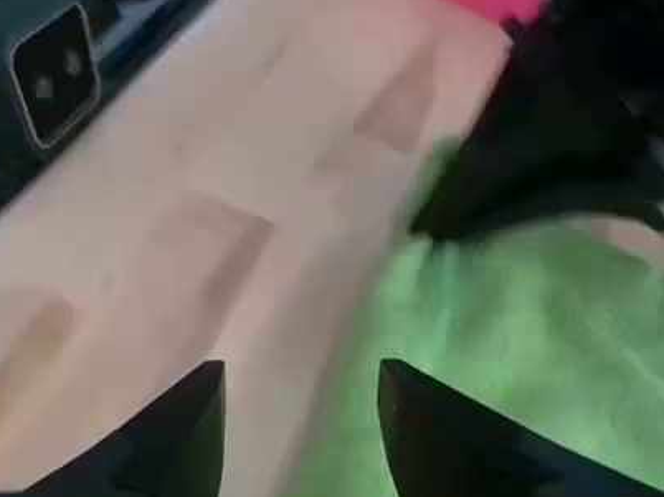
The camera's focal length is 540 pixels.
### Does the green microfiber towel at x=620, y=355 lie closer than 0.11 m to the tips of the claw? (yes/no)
no

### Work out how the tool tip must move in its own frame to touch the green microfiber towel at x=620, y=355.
right 0.120 m, down 0.034 m and forward 0.077 m

